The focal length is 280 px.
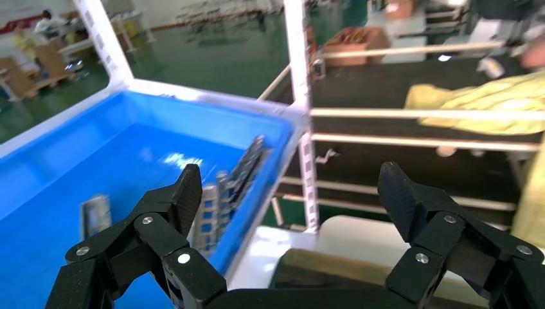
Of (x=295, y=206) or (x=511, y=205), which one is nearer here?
(x=511, y=205)

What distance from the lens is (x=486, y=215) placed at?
1.081 m

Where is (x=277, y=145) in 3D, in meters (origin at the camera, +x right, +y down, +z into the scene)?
(0.006, -0.018, 0.412)

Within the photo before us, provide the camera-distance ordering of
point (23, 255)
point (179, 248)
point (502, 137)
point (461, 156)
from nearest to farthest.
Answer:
1. point (179, 248)
2. point (23, 255)
3. point (502, 137)
4. point (461, 156)

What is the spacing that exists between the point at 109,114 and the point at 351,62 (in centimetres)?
136.8

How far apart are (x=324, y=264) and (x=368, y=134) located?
1.978ft

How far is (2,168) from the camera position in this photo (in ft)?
1.326

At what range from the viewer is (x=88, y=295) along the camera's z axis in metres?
0.076

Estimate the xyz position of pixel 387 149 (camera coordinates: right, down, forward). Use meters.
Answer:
(0.610, -0.043, 1.485)

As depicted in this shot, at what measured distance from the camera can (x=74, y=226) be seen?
15.70 inches

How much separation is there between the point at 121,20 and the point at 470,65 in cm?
640.7

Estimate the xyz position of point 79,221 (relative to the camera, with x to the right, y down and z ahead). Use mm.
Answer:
(-284, 94, 406)

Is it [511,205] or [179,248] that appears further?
[511,205]

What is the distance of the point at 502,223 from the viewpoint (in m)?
1.049

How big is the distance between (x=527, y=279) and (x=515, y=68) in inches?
57.28

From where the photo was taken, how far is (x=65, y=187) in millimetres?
457

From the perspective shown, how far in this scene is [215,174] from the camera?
18.80 inches

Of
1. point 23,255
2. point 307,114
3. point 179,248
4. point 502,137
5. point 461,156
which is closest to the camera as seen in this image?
point 179,248

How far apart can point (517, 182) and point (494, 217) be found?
21.9 cm

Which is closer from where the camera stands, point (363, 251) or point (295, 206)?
point (363, 251)

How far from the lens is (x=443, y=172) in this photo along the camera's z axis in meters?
1.274

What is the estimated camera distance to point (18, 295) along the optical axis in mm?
328

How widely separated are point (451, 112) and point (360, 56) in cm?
76.9
